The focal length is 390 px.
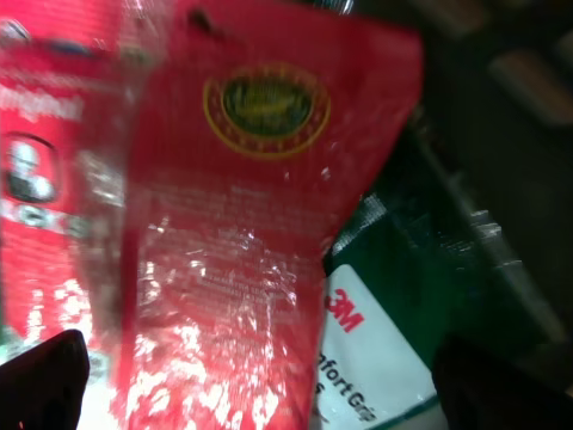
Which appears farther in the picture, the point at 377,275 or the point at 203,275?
the point at 377,275

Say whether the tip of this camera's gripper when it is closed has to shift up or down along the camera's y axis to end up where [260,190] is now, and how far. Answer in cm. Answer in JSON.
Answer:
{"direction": "up", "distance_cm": 3.9}

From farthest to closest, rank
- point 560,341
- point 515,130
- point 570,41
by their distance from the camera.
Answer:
1. point 560,341
2. point 515,130
3. point 570,41

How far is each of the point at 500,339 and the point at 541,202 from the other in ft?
0.162

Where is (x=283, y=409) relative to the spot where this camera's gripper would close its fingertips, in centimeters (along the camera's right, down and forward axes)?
(0.7, 1.8, 0.8)

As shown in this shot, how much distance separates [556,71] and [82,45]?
4.43 inches

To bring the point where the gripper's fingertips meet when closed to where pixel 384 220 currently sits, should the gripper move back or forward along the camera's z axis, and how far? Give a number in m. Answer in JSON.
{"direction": "forward", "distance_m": 0.031}

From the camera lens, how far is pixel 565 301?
0.130 meters

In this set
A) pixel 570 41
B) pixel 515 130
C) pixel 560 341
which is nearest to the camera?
pixel 570 41

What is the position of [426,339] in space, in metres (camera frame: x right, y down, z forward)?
(0.048, 0.043, 0.136)

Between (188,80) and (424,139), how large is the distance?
0.230ft

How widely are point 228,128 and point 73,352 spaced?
0.066 m

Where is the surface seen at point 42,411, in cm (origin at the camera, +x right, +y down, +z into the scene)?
(-5.2, 4.2, 7.8)

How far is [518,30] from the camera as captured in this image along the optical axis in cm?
9.3

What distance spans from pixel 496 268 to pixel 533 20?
7.3 centimetres

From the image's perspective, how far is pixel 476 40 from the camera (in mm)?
101

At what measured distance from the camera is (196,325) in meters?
0.094

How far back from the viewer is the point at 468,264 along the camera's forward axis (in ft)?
0.424

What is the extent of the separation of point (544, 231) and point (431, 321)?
4.5cm

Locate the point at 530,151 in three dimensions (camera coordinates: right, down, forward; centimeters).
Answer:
(6.9, -1.8, 11.5)

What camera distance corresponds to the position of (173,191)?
87mm

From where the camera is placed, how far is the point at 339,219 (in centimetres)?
9.2

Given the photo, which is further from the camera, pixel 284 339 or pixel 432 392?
pixel 432 392

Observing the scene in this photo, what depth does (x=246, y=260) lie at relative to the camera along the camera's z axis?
91 millimetres

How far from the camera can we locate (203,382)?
0.323 ft

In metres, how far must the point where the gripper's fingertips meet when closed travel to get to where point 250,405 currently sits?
0.018

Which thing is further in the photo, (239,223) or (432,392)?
(432,392)
